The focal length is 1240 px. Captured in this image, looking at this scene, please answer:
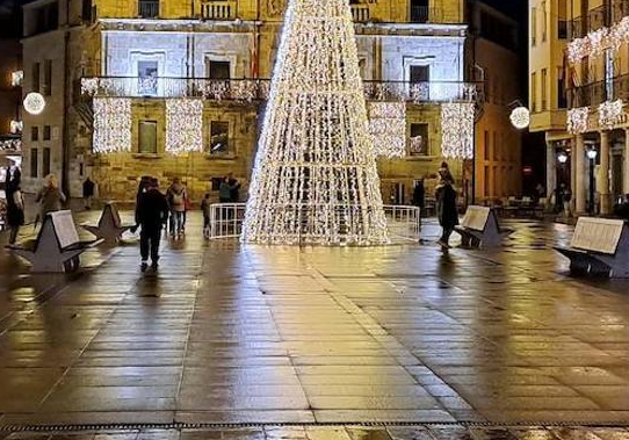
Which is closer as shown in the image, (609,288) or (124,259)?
(609,288)

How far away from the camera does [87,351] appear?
11259mm

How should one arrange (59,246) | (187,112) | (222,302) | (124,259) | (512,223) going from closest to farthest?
(222,302), (59,246), (124,259), (512,223), (187,112)

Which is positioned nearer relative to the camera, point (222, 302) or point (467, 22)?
point (222, 302)

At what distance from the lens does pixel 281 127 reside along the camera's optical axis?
25354 millimetres

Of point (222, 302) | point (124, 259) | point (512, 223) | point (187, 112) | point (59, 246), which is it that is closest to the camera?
point (222, 302)

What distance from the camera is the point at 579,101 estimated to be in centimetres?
4617

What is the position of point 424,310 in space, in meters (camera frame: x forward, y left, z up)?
(14.45, -1.28, -1.05)

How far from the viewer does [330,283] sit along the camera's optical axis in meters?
17.7

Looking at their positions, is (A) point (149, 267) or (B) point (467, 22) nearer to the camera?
(A) point (149, 267)

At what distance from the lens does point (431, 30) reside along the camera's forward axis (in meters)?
65.0

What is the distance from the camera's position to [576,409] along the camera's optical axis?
8544mm

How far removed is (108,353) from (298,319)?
9.46 ft

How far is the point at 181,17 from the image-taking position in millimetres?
64100

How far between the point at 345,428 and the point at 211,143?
5802cm

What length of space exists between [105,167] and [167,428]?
57707 mm

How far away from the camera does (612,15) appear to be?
4234cm

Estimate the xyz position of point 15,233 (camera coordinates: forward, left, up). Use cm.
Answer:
(2763, 652, -28)

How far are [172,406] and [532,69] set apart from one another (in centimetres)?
4591

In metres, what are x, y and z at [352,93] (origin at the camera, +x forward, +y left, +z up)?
(25.24, -0.77, 2.59)

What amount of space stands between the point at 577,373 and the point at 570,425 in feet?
6.80

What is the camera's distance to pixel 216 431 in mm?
7861

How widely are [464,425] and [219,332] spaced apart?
4.87 metres
